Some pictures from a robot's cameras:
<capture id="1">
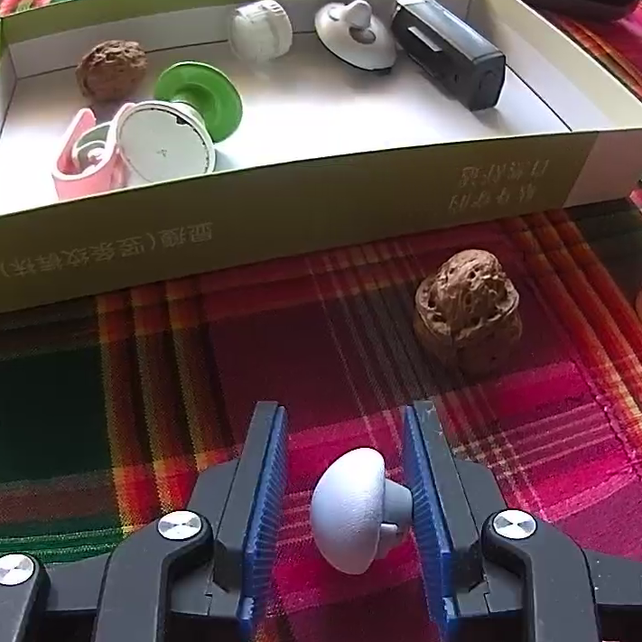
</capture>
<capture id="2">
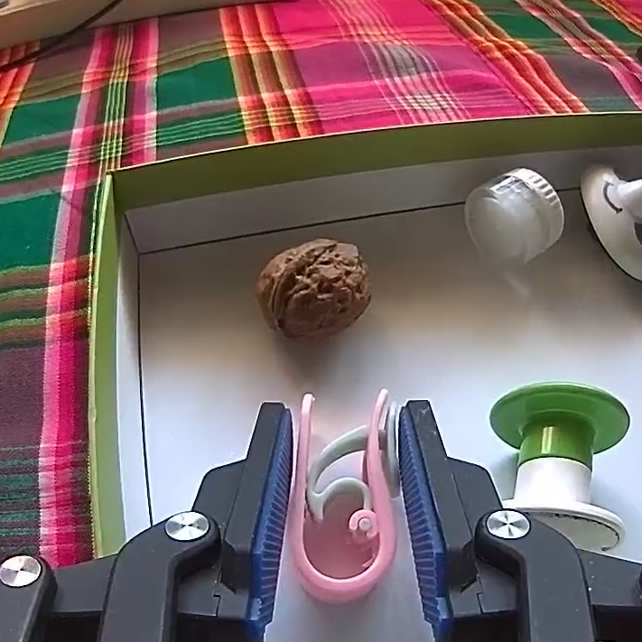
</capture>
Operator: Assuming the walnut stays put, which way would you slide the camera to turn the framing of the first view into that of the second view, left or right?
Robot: Right
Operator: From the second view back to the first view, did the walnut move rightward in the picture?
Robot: Yes
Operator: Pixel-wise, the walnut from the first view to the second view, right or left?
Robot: Left
